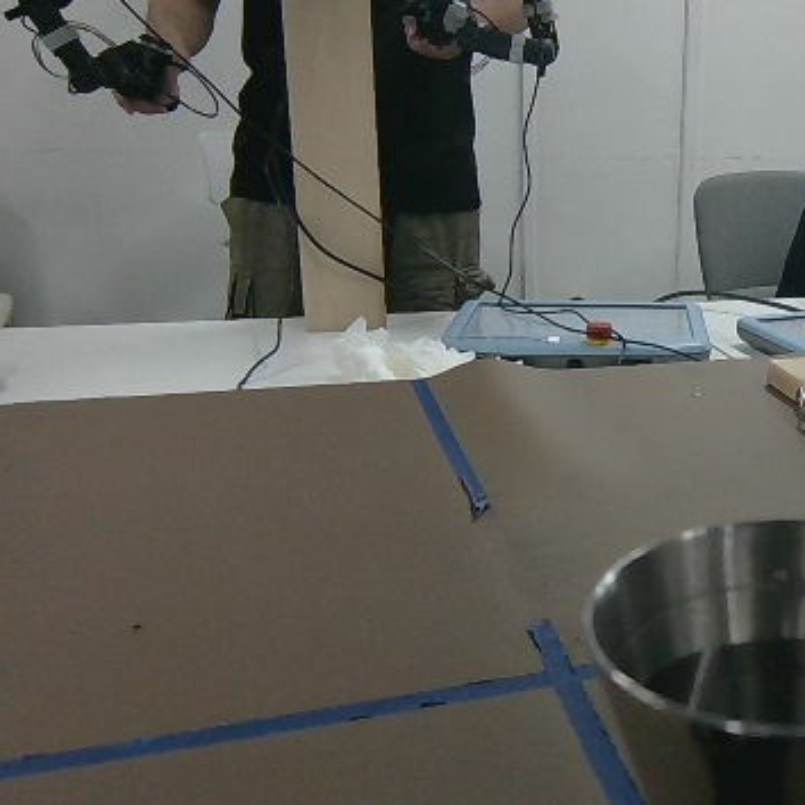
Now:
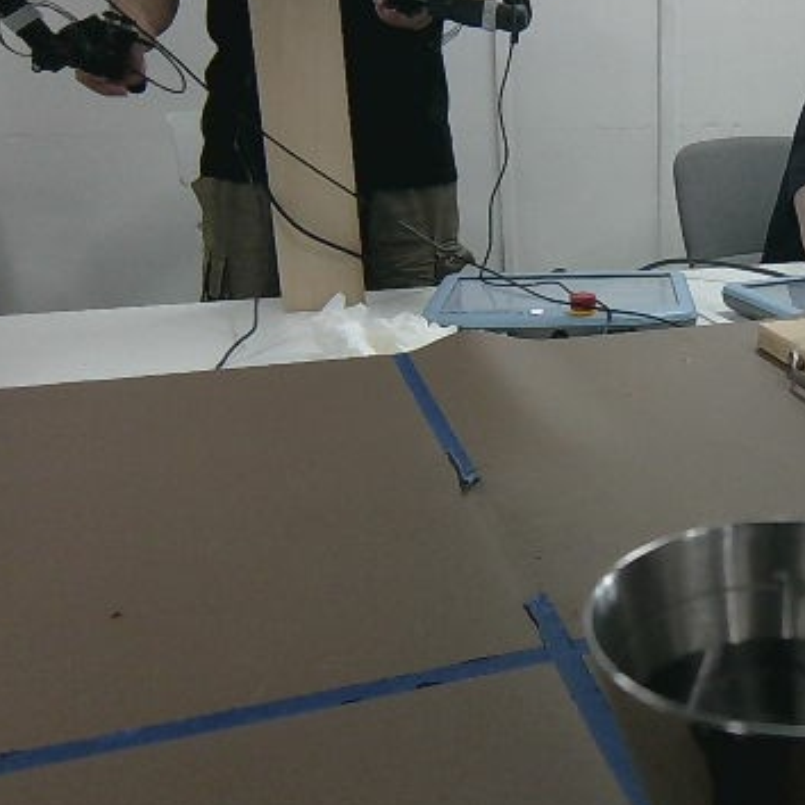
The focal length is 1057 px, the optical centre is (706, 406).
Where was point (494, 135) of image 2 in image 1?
[518, 164]
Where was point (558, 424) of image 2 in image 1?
[568, 453]
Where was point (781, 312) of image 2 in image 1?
[794, 348]
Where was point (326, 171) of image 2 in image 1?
[352, 196]
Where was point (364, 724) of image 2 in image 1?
[370, 740]
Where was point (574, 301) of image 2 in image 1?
[590, 330]
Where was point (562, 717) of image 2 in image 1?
[560, 740]
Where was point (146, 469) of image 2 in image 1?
[169, 486]
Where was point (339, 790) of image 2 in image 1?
[344, 803]
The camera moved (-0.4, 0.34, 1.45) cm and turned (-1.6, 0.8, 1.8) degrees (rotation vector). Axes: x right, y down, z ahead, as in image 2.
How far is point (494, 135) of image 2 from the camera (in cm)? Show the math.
In image 1: (518, 164)
Lens distortion: small
With the camera's turn undone = (518, 164) rotated by (1.6, -0.8, -1.8) degrees = (493, 138)
Disparity in y = 138 − 135 = 3 px, too small to triangulate
Depth by eye ≈ 257.8 cm
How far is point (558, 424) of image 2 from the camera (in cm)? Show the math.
In image 1: (568, 453)
Lens distortion: small
With the camera's turn undone = (568, 453) rotated by (1.6, -0.8, -1.8) degrees = (554, 428)
Disparity in x = 554 − 558 = -4 px, too small to triangulate
Depth by eye ≈ 59.3 cm
